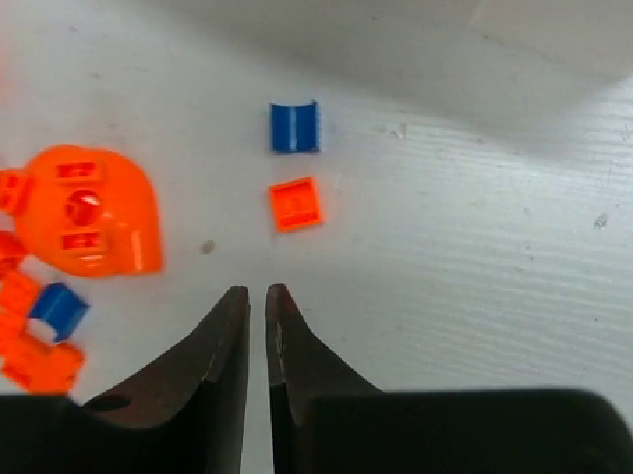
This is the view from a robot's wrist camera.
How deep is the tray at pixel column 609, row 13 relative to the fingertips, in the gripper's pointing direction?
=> 33 mm
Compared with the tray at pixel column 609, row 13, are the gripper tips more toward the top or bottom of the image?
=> bottom
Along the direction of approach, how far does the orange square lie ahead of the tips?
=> 46 mm
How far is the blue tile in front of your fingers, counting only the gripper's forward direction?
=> 65 mm
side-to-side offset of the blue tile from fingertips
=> right 12 mm
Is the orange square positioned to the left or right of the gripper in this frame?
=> right
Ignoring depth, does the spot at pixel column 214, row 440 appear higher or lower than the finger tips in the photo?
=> lower
